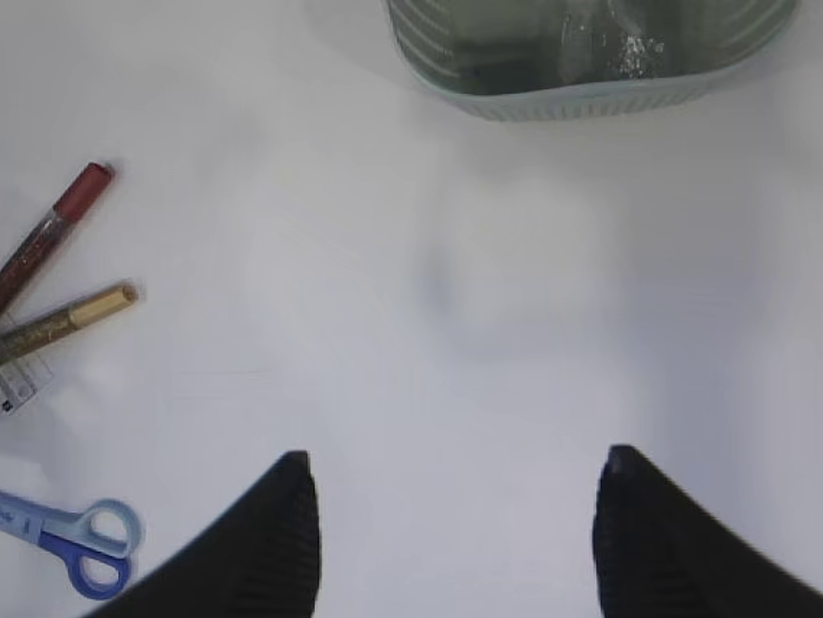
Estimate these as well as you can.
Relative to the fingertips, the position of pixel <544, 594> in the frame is lower.
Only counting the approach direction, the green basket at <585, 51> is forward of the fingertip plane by 10.2 inches.
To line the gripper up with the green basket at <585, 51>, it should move 2.7 inches right and 1.9 inches up.
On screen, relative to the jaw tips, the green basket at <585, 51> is higher.
